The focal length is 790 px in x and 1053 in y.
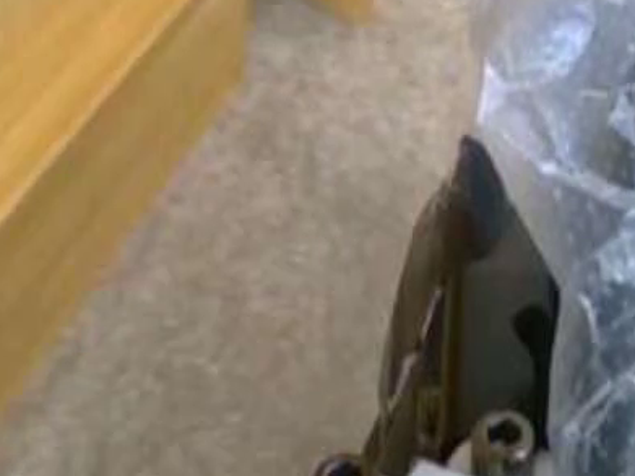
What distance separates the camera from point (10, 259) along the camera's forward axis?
379mm

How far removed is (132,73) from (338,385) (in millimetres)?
160

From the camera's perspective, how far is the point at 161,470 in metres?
0.41

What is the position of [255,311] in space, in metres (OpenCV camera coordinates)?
(-0.032, 0.031, 0.462)

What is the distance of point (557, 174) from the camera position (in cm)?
10.9

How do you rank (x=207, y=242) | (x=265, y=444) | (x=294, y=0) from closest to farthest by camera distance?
(x=265, y=444)
(x=207, y=242)
(x=294, y=0)

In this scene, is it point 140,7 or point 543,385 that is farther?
point 140,7

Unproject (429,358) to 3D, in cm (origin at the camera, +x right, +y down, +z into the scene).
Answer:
(1.8, 1.4, 12.4)

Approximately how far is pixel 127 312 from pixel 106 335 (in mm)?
14

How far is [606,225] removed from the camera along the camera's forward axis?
0.10 meters

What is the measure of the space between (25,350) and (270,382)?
11.7cm

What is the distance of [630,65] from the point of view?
0.11 meters

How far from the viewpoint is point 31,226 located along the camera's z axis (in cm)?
38.6

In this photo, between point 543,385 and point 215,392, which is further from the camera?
point 215,392

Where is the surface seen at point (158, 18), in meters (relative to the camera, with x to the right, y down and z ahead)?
(-0.079, -0.084, 0.434)

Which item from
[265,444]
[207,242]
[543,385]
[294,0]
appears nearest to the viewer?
[543,385]

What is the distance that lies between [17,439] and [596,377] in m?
0.37

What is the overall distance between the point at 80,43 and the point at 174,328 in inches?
4.70

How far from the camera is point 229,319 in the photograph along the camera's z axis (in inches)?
18.07

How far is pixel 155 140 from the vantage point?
18.32 inches

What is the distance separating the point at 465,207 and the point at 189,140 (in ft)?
1.28

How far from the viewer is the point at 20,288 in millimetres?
394
